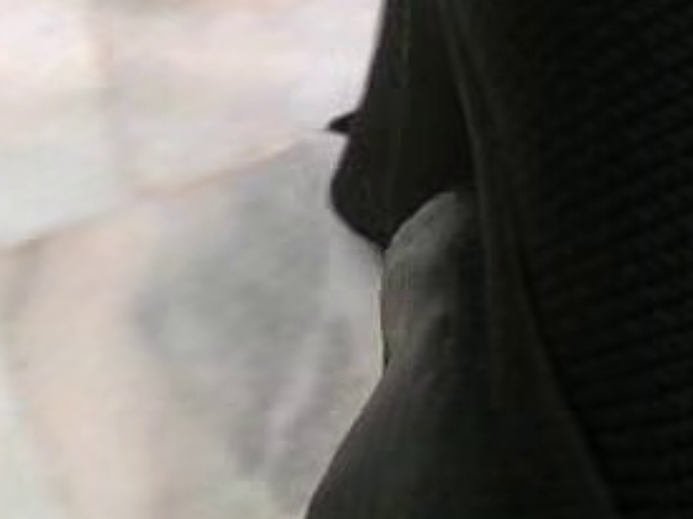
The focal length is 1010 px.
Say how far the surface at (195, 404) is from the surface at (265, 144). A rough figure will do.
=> About 0.19 m
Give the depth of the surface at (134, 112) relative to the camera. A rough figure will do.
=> About 0.77 m
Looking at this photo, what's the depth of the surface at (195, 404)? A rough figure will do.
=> About 0.73 m
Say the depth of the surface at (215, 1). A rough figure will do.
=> About 0.78 m
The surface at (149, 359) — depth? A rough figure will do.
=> About 0.73 m
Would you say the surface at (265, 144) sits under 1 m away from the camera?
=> Yep
